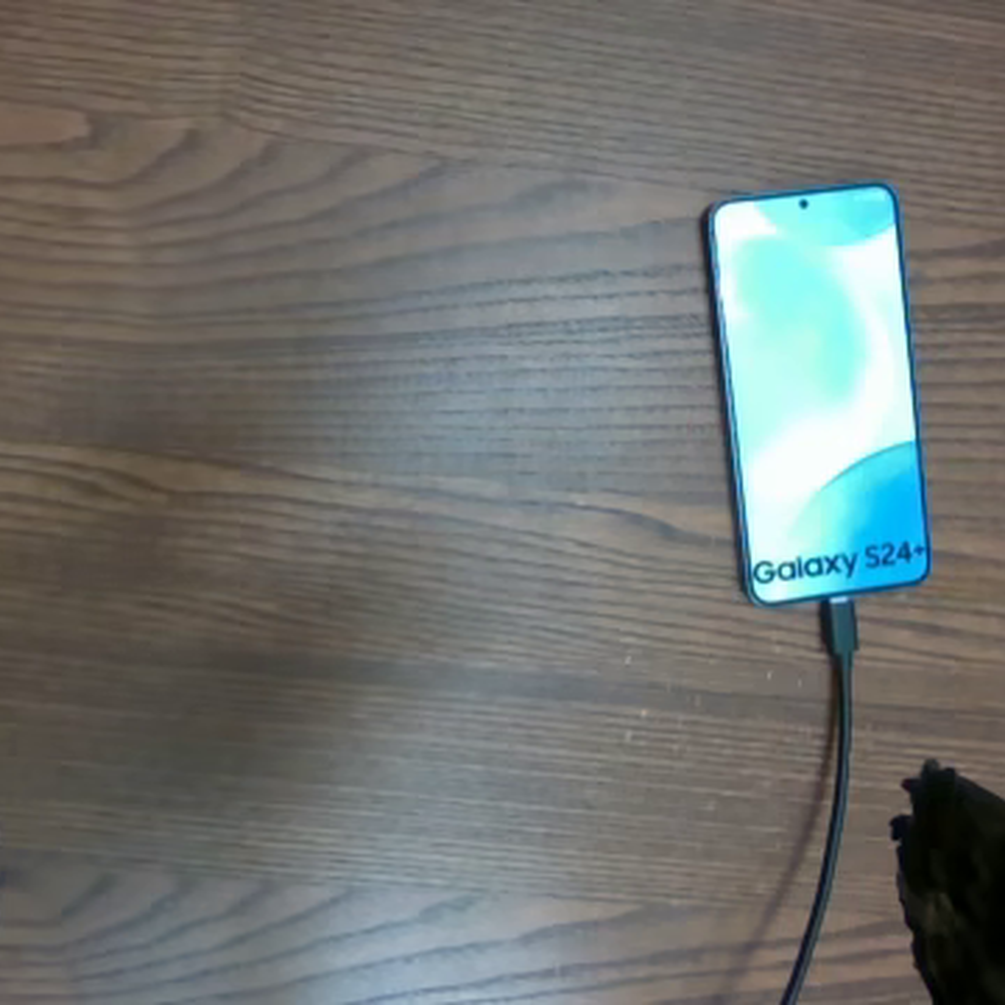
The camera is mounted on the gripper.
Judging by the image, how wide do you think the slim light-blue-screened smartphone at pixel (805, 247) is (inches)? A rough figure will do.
3

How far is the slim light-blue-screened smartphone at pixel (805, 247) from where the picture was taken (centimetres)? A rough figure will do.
34

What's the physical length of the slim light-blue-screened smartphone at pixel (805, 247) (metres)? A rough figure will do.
0.15

